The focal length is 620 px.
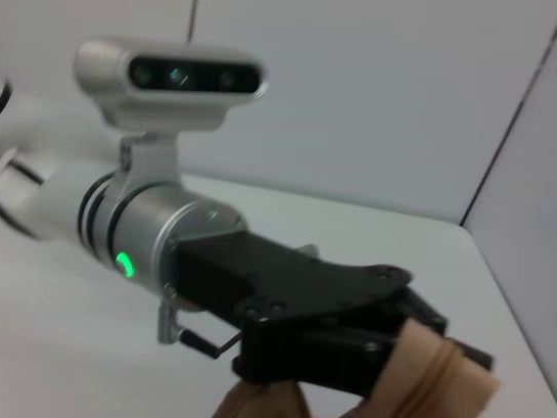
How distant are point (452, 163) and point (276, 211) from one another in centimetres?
24.1

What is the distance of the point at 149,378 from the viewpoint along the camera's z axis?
20.28 inches

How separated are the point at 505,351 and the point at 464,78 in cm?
31.8

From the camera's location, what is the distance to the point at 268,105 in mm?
755

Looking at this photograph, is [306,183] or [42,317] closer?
[42,317]

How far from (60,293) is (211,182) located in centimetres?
27.0

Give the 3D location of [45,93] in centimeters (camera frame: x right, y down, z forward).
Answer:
(-27.8, -13.8, 74.1)

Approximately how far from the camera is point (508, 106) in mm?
769

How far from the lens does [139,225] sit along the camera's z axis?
294 millimetres

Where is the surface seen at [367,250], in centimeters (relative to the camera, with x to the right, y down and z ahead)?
(10.8, 5.1, 74.9)

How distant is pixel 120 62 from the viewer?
28.1cm

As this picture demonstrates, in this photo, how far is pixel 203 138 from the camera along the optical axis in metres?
0.78

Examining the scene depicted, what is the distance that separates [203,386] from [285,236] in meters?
0.25

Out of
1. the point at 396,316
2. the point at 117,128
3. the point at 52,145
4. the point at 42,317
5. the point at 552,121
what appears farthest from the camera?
the point at 552,121

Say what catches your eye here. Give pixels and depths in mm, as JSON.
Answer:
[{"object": "khaki fabric", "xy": [436, 352], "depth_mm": 188}]

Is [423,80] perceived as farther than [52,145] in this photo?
Yes

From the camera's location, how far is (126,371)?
20.30 inches

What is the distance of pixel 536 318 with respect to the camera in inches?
26.51
